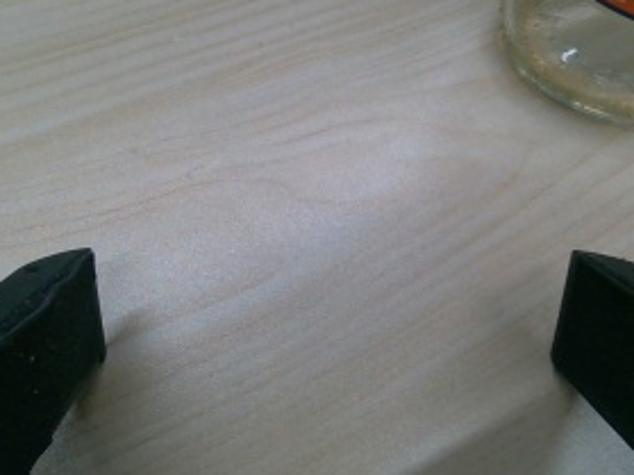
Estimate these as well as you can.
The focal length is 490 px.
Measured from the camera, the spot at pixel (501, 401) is 9.5 centimetres away.
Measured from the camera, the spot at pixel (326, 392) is 9.4 centimetres away.
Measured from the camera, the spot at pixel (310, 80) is 13.1 centimetres away.
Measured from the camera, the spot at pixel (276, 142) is 12.1 centimetres away.
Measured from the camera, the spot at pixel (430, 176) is 11.9 centimetres away.
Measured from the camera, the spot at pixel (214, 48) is 13.5 centimetres away.
